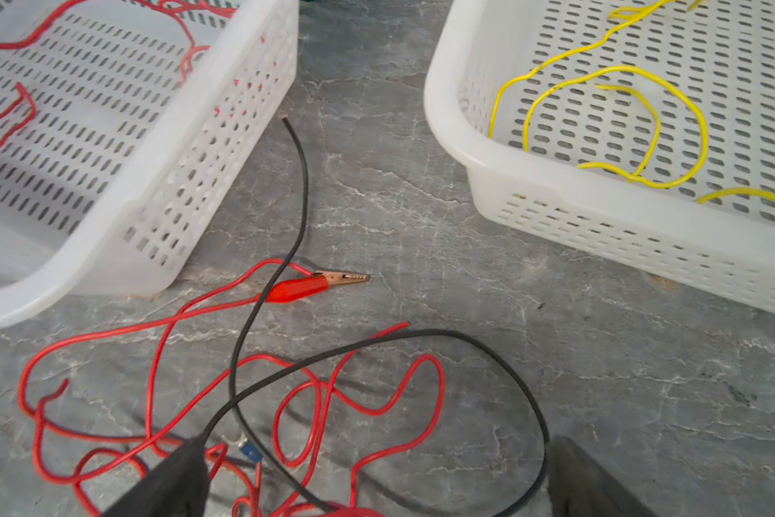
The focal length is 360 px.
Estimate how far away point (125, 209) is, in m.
0.14
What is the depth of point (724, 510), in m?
0.18
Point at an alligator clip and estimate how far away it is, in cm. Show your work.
Pixel: (293, 289)
Edge pixels: (267, 296), (352, 273)
Apparent size = √((352 − 267)² + (296 − 273)²) = 88 px
Actual size ≈ 5.3 cm
Distance from the camera = focal length × actual size / apparent size = 360 × 5.3 / 88 = 21.7 cm
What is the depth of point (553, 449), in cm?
8.8
